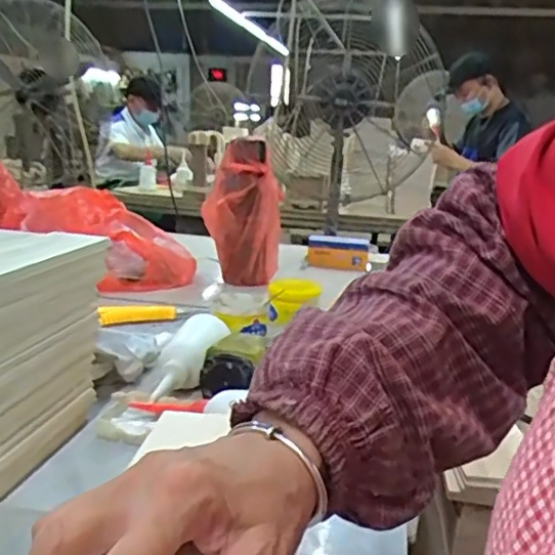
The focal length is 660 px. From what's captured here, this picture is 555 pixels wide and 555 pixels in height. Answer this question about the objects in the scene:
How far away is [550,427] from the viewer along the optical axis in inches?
8.56

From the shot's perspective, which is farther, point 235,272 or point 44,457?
point 235,272

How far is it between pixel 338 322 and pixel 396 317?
3.3 centimetres

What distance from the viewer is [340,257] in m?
1.354

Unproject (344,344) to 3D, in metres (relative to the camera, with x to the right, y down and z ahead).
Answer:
(0.031, 0.031, 0.303)

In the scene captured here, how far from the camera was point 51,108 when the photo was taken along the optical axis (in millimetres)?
2051

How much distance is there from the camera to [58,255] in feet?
1.738

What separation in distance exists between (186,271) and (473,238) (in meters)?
0.854

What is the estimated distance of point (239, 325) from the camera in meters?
0.807

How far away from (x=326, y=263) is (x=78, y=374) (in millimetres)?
815

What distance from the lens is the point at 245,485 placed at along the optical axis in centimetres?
25.4

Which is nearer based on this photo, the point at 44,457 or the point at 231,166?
the point at 44,457

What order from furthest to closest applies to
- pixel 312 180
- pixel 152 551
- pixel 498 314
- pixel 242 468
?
pixel 312 180 > pixel 498 314 > pixel 242 468 > pixel 152 551

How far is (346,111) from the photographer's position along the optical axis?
5.866 ft

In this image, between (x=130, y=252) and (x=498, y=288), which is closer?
(x=498, y=288)

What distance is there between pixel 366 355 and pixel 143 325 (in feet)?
2.214

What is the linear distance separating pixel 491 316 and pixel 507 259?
0.031m

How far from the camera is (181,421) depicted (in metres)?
0.407

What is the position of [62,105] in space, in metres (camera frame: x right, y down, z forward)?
(-0.680, -0.543, 2.095)

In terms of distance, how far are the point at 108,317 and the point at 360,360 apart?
0.670 m

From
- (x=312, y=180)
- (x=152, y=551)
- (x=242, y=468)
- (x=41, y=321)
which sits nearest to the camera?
(x=152, y=551)

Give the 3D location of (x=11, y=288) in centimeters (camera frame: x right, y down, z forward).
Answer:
(-19.0, 0.8, 47.0)

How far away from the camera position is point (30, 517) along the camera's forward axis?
1.518 feet
